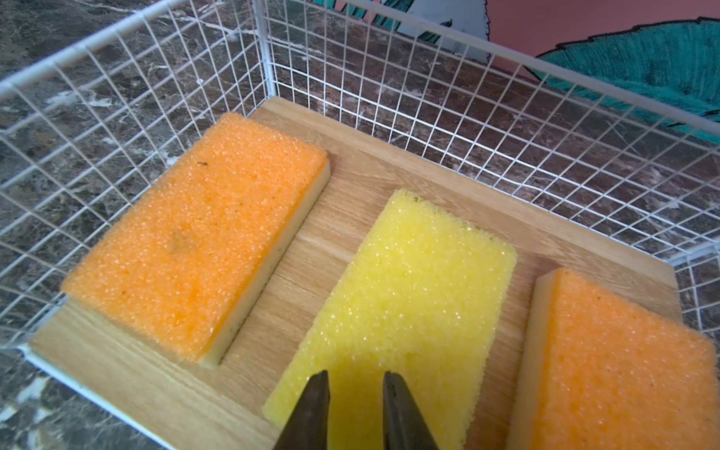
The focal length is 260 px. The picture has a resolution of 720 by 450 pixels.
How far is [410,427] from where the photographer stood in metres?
0.066

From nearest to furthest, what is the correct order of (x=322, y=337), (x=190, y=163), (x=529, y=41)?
(x=322, y=337) → (x=190, y=163) → (x=529, y=41)

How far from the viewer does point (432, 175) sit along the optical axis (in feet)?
0.603

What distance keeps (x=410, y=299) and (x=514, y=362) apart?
0.063 m

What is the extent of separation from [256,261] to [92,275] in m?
0.066

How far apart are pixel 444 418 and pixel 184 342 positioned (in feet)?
0.337

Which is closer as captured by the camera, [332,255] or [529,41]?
[332,255]

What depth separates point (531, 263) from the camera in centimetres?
15.8

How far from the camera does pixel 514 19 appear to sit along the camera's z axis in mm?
289

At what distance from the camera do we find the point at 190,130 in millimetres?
197

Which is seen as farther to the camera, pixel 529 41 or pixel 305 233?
pixel 529 41

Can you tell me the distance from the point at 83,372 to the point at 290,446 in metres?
0.112

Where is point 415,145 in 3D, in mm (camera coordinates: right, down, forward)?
(44, -59, 217)

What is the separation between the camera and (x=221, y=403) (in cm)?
10.7

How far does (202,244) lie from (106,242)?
4.1cm

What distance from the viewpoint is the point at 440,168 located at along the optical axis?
0.188 metres

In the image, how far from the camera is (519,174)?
21.3 cm

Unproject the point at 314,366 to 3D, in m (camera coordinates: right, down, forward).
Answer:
(-0.018, 0.052, 0.101)

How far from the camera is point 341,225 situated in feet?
0.514

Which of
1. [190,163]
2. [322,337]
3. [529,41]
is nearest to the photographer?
[322,337]

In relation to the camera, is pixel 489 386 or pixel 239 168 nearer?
pixel 489 386

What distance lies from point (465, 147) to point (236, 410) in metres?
0.222

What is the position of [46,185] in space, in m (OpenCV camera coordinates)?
(-0.197, -0.023, 0.162)
